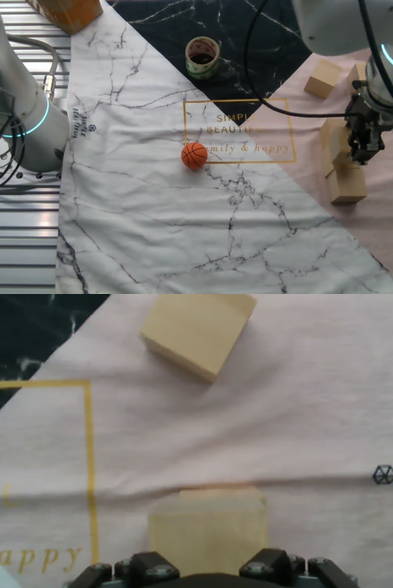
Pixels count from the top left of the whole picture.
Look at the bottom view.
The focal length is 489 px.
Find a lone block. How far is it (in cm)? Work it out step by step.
Location: (198, 318)
Opposite edges: (158, 299), (235, 341)
Apparent span = √((235 − 158)² + (341 − 299)²) = 88 px
True span ≈ 5.8 cm
Distance = focal length × true span / apparent span = 489 × 5.8 / 88 = 32.2 cm
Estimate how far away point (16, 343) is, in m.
0.379
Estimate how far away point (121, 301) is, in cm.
38.3
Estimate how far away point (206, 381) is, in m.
0.384
